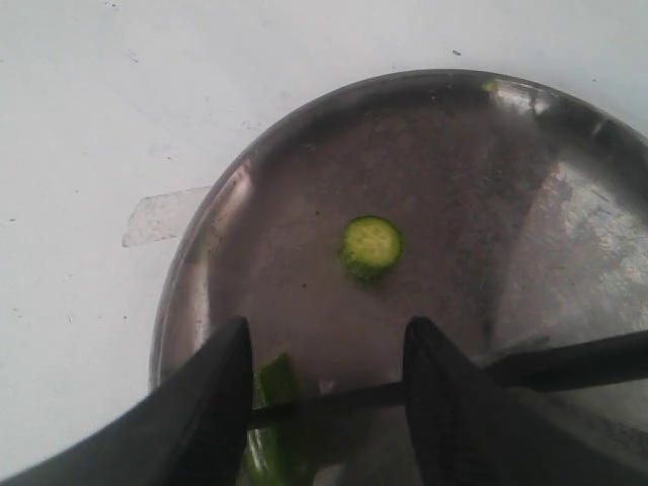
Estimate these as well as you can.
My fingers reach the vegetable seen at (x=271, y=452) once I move 2.0 cm to the left, 6.6 cm down and 3.6 cm forward.
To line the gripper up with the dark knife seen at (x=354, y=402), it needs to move 1.0 cm to the right.
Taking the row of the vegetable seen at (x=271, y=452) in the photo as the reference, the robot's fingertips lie above it.
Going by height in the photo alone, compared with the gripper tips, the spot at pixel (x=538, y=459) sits lower.
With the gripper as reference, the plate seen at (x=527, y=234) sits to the right.
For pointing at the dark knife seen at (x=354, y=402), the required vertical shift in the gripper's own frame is down.
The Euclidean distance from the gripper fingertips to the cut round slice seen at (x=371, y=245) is 8.3 cm.
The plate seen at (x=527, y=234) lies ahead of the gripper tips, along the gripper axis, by 10.8 cm.
